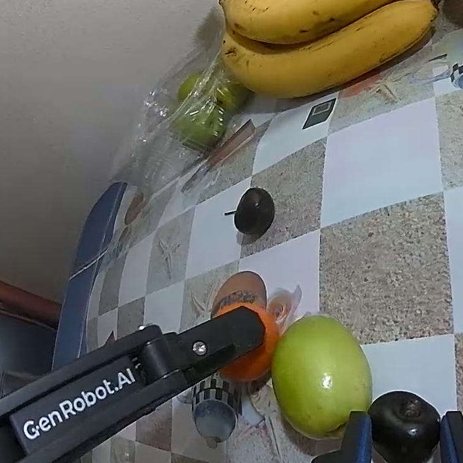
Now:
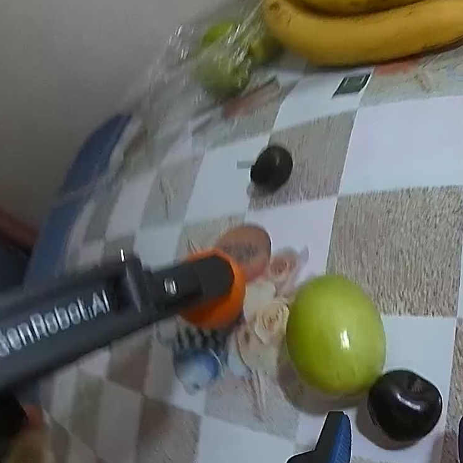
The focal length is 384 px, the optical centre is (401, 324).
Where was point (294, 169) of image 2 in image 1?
[277, 209]
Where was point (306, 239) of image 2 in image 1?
[297, 277]
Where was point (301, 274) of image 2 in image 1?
[298, 314]
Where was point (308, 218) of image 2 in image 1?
[296, 255]
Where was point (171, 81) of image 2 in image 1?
[153, 141]
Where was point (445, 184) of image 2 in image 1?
[422, 195]
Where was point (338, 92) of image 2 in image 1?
[308, 122]
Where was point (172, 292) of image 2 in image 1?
moved
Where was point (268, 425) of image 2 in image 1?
out of view
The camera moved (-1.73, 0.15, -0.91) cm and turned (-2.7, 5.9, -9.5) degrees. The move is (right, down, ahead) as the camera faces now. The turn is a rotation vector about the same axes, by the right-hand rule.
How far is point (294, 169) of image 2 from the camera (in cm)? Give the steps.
In image 1: (277, 209)
Lens distortion: too large to triangulate
Estimated depth ≈ 20.2 cm
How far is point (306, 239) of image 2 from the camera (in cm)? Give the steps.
In image 1: (297, 277)
Lens distortion: small
Without the rotation = (297, 277) rotated by (2.7, -5.9, 9.5) degrees = (264, 236)
Shift in x = 264 − 306 = -42 px
Pixels from centre = 264 − 401 = -137 px
Depth = (focal length × move right − pixels from centre × move ahead) ÷ shift = (384 × (-1.73) − (-137) × (-0.91)) ÷ (-42) = (-664.32 − 124.67) ÷ (-42) = -788.99 ÷ (-42) = 18.8 cm
